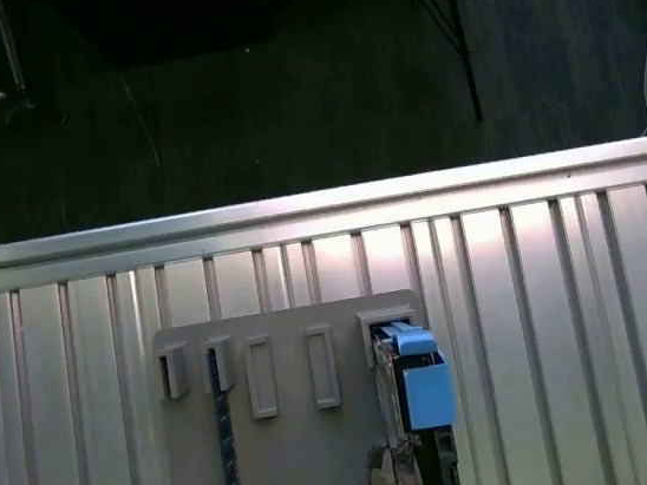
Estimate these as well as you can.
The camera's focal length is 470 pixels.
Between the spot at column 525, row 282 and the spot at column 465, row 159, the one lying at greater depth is the spot at column 465, row 159.
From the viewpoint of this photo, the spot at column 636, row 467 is 33.8 cm away.
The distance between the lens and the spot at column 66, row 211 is 121.4 cm.
